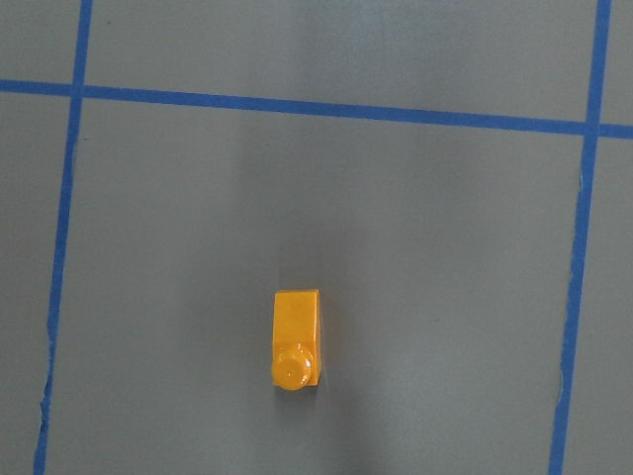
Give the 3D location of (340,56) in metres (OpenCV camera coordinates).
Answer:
(0.018, -0.139, 0.355)

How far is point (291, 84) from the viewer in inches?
14.08

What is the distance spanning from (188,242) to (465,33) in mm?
268

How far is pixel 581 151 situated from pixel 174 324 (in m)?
0.338

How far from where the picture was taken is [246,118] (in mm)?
360

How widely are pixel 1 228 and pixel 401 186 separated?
1.071 ft

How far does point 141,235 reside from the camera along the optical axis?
36.6 cm

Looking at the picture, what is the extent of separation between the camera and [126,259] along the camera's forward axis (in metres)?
0.367

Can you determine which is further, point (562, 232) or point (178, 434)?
point (178, 434)

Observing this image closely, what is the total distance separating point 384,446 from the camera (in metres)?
0.350

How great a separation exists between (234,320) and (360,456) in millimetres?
143

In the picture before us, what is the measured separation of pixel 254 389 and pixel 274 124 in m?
0.208

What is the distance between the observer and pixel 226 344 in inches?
14.17

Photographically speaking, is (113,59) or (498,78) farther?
(113,59)

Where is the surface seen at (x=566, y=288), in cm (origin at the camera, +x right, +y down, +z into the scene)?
(18.5, 3.9, 34.0)

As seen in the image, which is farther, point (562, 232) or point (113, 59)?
point (113, 59)

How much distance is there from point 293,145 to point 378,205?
3.18 inches

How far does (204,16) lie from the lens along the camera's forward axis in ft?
1.192

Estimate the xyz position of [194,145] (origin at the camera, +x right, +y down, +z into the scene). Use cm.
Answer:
(-9.8, -7.2, 36.3)

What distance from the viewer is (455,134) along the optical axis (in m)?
0.347

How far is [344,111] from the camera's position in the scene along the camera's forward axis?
35.4 centimetres
